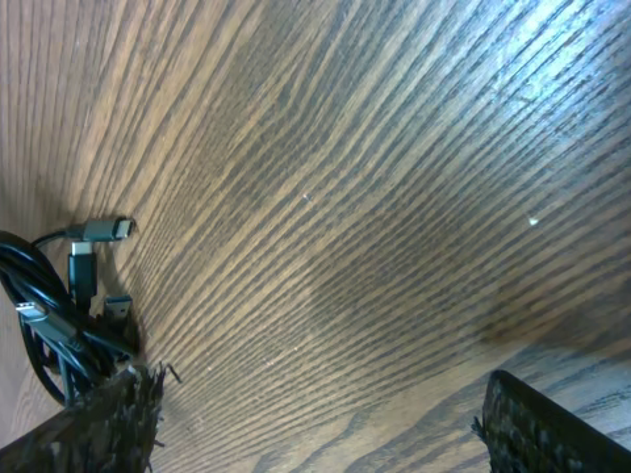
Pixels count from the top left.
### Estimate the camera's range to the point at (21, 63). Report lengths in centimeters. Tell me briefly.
Relative to the camera, the point at (21, 63) sits at a depth of 20.7 cm.

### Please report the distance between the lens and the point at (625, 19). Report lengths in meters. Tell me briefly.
From where the picture was taken, the point at (625, 19) is about 0.073 m away.

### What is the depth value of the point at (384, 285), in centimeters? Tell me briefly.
The point at (384, 285) sits 12.4 cm from the camera.

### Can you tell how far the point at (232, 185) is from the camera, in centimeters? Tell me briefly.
The distance between the lens and the point at (232, 185) is 14.8 cm.

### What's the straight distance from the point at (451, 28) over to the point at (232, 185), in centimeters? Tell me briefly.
Measured point to point, the point at (451, 28) and the point at (232, 185) are 8.6 cm apart.

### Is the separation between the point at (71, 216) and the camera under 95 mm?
no

